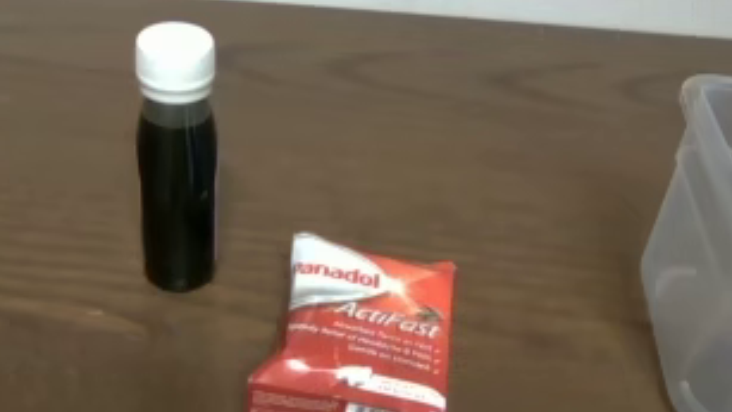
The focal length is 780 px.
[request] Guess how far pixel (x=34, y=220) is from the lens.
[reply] 0.355 m
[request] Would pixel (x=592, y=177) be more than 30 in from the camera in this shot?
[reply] No
